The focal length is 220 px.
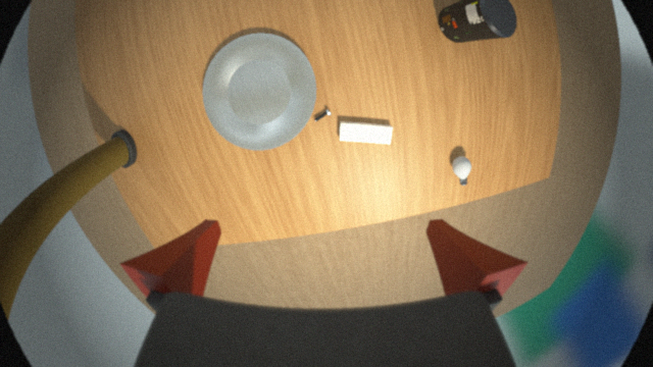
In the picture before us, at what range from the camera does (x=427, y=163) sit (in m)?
0.364

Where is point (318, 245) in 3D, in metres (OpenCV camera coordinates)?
(-0.062, 0.503, 1.712)

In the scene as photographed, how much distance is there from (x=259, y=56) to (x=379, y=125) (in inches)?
8.43

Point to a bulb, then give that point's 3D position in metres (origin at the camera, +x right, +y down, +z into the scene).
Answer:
(461, 169), at (0.240, -0.024, 0.331)

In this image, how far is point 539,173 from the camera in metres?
0.367

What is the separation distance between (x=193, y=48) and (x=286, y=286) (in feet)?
7.151

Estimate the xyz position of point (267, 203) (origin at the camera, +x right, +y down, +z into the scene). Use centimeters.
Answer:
(-11.4, 3.9, 40.7)

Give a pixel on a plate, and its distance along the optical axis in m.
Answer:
(259,92), 0.305 m

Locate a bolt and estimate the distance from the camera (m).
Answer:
[322, 115], 0.320 m

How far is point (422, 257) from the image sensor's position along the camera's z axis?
180.6 cm

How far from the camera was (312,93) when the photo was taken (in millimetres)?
296

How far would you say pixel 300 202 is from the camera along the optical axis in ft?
1.328

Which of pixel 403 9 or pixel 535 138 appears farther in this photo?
pixel 535 138

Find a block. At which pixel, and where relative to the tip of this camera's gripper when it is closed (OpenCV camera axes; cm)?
(365,133), offset (6.2, -9.9, 22.9)

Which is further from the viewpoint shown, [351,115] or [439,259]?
[351,115]

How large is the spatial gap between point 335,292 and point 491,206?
1743 mm

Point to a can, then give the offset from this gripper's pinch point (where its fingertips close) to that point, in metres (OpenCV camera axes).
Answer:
(478, 20), offset (0.183, -0.217, 0.064)

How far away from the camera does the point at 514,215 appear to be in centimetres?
160.3

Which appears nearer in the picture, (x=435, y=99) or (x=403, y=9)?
(x=403, y=9)

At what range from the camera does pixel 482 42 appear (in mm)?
251

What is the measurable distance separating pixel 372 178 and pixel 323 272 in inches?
67.87

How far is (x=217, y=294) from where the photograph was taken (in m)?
2.180
